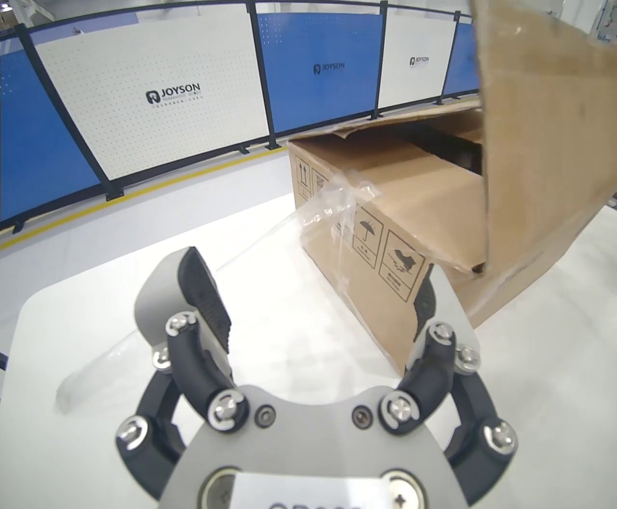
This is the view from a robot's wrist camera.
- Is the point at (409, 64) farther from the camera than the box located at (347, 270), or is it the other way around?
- The point at (409, 64).
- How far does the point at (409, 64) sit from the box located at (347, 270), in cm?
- About 355 centimetres.
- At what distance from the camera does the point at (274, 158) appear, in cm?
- About 221 centimetres.
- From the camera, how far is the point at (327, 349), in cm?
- About 25 centimetres.
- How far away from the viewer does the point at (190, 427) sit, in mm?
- About 207 millimetres.
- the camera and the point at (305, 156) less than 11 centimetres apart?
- No.
